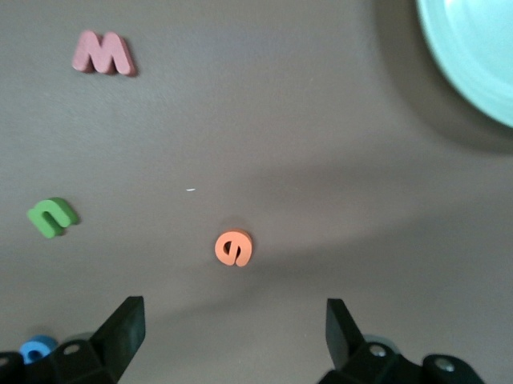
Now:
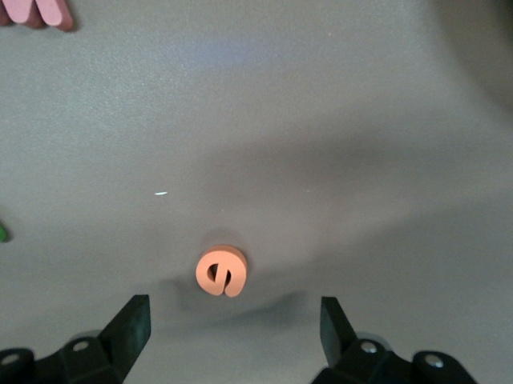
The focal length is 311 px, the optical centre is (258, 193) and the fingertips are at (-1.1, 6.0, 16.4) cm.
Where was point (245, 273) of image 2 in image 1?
[251, 249]
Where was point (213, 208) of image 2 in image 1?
[229, 201]
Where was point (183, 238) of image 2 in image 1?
[205, 222]
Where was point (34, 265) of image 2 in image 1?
[94, 242]
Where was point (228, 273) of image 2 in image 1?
[238, 248]
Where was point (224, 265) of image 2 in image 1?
[236, 242]
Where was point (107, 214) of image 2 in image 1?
[151, 204]
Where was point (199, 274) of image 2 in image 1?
[217, 249]
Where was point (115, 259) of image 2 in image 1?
[155, 238]
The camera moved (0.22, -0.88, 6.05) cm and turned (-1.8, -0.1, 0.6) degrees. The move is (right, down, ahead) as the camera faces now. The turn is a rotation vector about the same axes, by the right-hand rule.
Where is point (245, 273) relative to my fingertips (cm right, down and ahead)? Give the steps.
In image 1: (251, 249)
Lens distortion: small
With the camera's turn undone = (251, 249) rotated by (1.8, 0.1, -0.6) degrees = (252, 239)
Shift in y = 239 - 273 = -34 px
Pixels from centre = 239 - 193 = 46 px
Depth = (focal length · move down - pixels from centre · move ahead) / shift = (311 · (-0.88) - 46 · 6.05) / (-34) = (-273.68 - 278.3) / (-34) = -551.98 / (-34) = 16.2 cm
Right of the camera = (x - centre x) · depth / focal length = (245 - 258) · 16.2 / 311 = -0.7 cm
Down from the camera = (y - centre y) · depth / focal length = (273 - 193) · 16.2 / 311 = 4.2 cm
Offset = (right, down, depth) - fingertips = (-0.7, 4.2, 16.2) - (-1.1, 6.0, 16.4) = (0.4, -1.8, -0.2) cm
Would closing now pinch that exact spot? maybe
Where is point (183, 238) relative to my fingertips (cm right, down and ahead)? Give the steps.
In image 1: (205, 222)
Lens distortion: small
With the camera's turn undone = (205, 222) rotated by (1.8, 0.1, -0.6) degrees = (206, 213)
Shift in y = 213 - 238 = -25 px
Pixels from centre = 213 - 193 = 20 px
Depth = (focal length · move down - pixels from centre · move ahead) / shift = (311 · (-0.88) - 20 · 6.05) / (-25) = (-273.68 - 121) / (-25) = -394.68 / (-25) = 15.8 cm
Right of the camera = (x - centre x) · depth / focal length = (183 - 258) · 15.8 / 311 = -3.8 cm
Down from the camera = (y - centre y) · depth / focal length = (238 - 193) · 15.8 / 311 = 2.3 cm
Offset = (right, down, depth) - fingertips = (-3.8, 2.3, 15.8) - (-1.1, 6.0, 16.4) = (-2.7, -3.7, -0.6) cm
Would closing now pinch that exact spot? no
